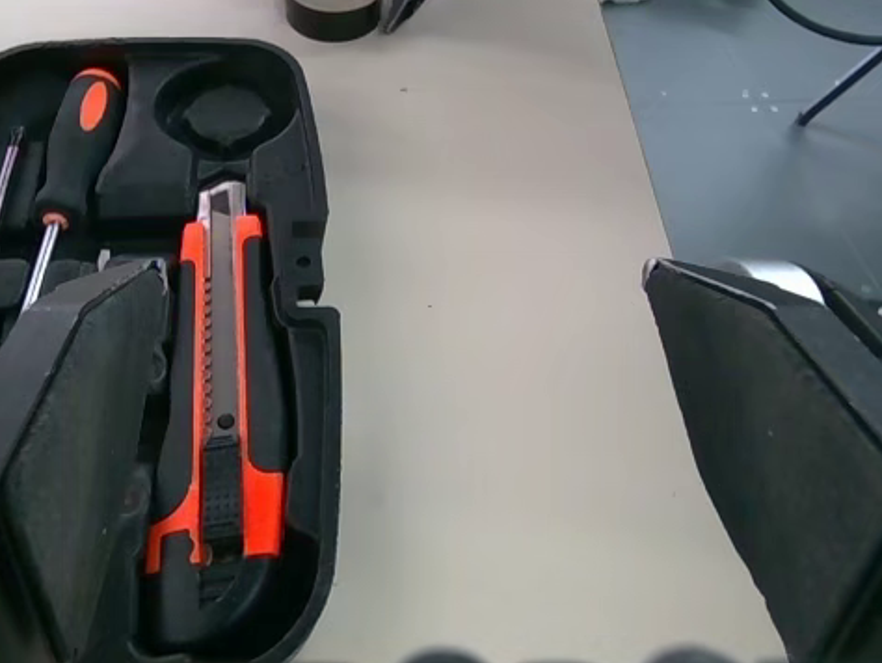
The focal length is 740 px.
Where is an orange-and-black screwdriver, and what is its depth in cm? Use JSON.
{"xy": [213, 548], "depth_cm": 20.1}
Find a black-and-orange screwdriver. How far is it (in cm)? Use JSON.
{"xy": [90, 116], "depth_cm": 29.0}
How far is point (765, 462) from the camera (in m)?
0.075
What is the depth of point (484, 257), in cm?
28.6
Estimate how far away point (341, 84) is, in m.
0.349
